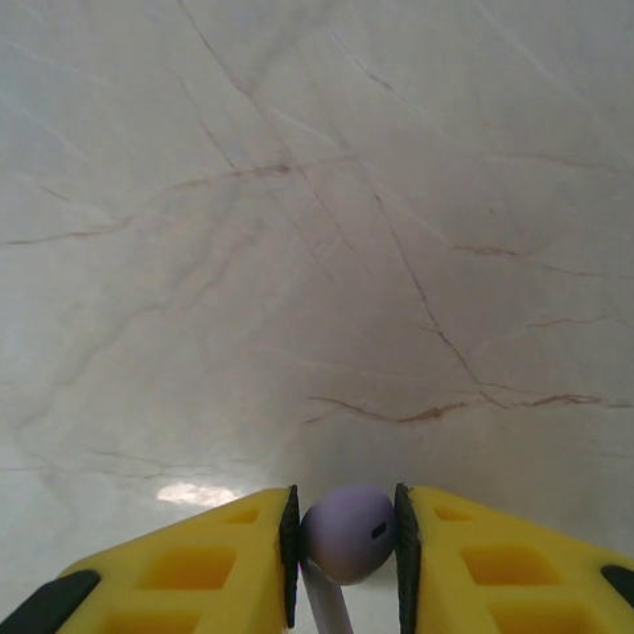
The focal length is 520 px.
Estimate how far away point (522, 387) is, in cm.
9.2
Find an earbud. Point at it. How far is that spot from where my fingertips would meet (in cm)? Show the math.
Where the fingertips would meet: pixel (346, 514), depth ≈ 9.3 cm
Earbud: pixel (349, 528), depth ≈ 8.4 cm
Ahead = object depth − fingertip depth = 8.4 − 9.3 = -0.9 cm
Right of the fingertips ≈ 0.0 cm
Down from the fingertips ≈ -0.1 cm
Straight-line distance = √(ahead² + right² + down²) = √((-0.9)² + 0.0² + (-0.1)²) = 0.9 cm
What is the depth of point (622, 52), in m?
0.083
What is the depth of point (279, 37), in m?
0.096
